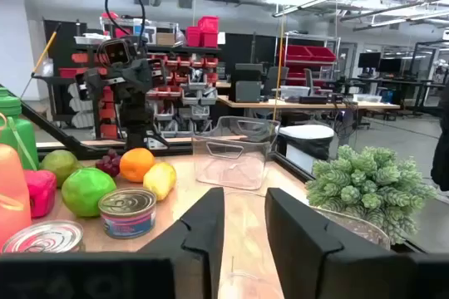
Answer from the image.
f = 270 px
If the yellow fruit seen at (161, 175)'s image x-coordinate (increasing rightward) were mistakenly reported using the green apple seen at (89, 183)'s, would the value be too small or too large?
too small
After a vertical cut through the gripper's center, which piece, left or right, should I keep to get rid of the green apple?
right
